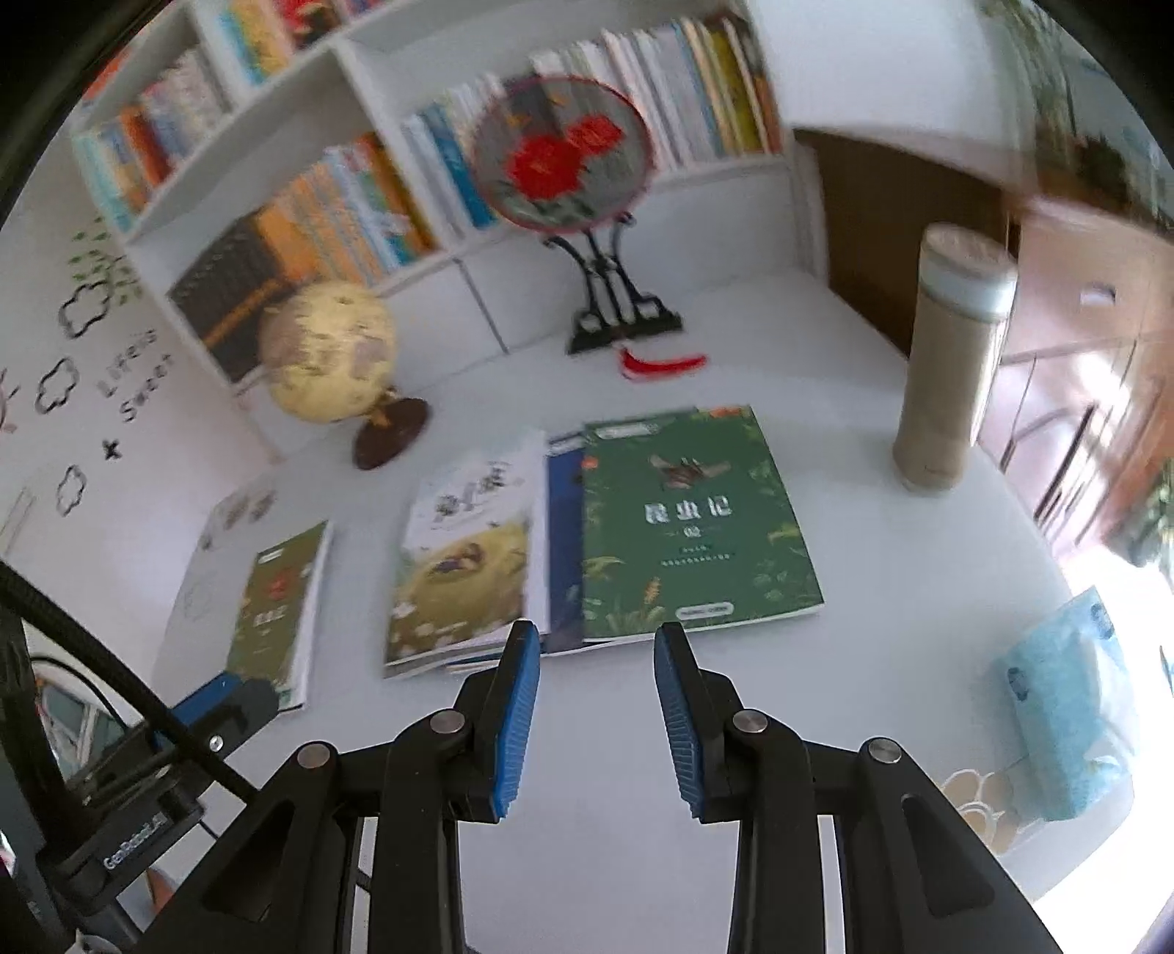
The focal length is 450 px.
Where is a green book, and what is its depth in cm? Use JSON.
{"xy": [690, 528], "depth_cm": 33.6}
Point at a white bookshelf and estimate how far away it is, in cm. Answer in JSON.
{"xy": [491, 289], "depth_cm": 56.7}
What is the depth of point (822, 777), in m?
0.06
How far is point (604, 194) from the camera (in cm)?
41.1
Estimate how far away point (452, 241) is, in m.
0.50
